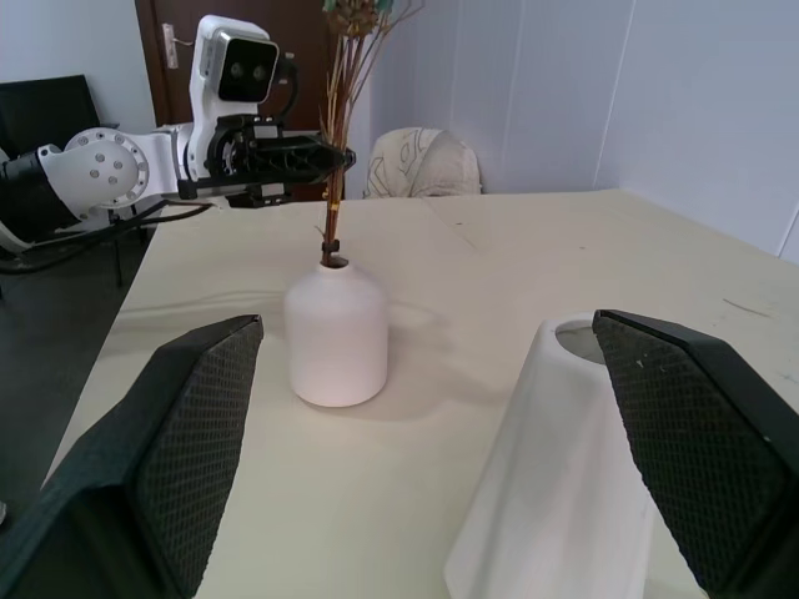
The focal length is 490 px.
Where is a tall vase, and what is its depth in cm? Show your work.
Position in the image: (337, 306)
Opposite edges: (334, 269), (340, 406)
Apparent span = sqrt((340 - 334)^2 + (406 - 269)^2) = 137 px
True span: about 10.1 cm
Depth = focal length * true span / apparent span = 490 * 10.1 / 137 = 36.1 cm
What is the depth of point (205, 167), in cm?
34.1
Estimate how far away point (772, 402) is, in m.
0.065
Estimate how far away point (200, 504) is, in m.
0.070
